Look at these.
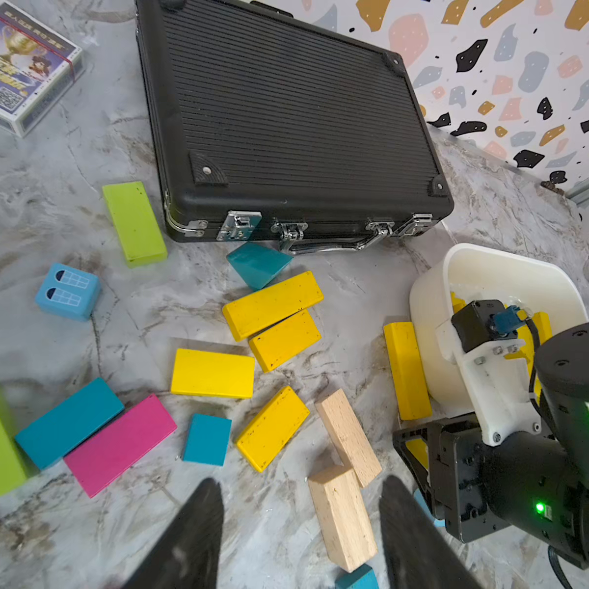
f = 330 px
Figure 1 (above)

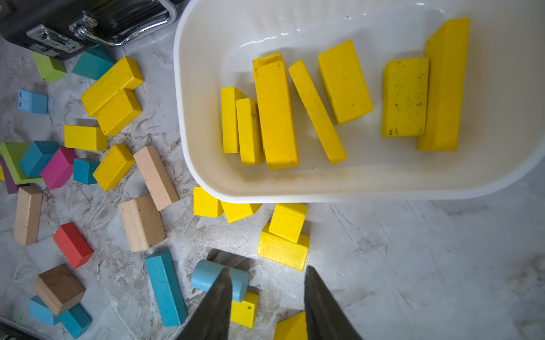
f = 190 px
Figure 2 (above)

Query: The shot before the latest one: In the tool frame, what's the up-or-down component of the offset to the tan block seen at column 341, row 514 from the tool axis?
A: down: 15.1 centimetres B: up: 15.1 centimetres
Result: A
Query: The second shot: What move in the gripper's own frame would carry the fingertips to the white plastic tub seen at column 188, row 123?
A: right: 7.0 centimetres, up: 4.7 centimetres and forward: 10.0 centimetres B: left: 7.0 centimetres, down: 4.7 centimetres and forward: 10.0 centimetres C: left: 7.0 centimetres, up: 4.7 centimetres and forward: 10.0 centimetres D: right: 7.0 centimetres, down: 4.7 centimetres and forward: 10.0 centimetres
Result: C
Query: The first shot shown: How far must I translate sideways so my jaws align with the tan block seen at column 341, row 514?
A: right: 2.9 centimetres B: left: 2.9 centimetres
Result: A
